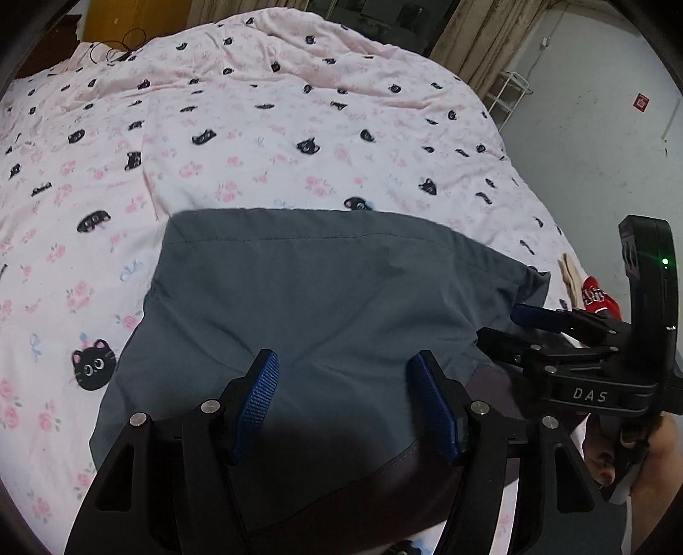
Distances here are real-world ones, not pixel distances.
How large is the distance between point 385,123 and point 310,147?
0.22 meters

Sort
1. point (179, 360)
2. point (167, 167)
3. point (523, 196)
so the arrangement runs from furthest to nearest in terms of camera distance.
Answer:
point (523, 196) > point (167, 167) > point (179, 360)

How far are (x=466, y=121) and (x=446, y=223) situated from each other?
503 mm

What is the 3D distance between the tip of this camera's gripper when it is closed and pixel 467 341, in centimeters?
7.2

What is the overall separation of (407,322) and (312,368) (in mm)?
51

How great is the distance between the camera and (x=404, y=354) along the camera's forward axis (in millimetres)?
121

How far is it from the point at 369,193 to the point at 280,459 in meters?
0.24

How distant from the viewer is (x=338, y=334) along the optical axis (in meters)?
0.12

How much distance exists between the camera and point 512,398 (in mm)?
117

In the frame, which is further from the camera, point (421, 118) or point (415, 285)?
point (421, 118)

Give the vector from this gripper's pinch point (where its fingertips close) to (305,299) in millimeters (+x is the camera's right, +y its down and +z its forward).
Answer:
(-17, -29, -8)

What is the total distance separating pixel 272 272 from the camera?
124mm

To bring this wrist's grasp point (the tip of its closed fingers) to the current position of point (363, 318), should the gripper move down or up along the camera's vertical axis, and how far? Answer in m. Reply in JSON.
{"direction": "up", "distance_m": 0.020}

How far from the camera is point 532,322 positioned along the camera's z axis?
0.586ft

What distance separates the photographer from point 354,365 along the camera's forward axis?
0.378ft

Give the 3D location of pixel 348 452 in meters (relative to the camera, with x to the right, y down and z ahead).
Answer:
(0.003, 0.067, 0.092)

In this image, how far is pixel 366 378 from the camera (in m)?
0.11

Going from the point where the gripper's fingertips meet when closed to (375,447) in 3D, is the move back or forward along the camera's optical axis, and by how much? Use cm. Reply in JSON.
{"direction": "back", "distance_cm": 3.5}

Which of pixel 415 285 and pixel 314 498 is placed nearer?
pixel 314 498

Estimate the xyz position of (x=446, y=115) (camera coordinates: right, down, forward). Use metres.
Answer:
(0.273, -0.451, 0.534)

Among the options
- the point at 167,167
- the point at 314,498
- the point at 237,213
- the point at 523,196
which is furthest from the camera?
the point at 523,196

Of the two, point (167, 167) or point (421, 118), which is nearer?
point (167, 167)

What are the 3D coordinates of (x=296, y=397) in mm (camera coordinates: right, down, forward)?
(-19, 47, 104)

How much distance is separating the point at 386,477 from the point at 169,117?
455mm

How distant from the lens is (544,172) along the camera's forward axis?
113.3cm

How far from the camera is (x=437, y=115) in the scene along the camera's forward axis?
52.5 centimetres
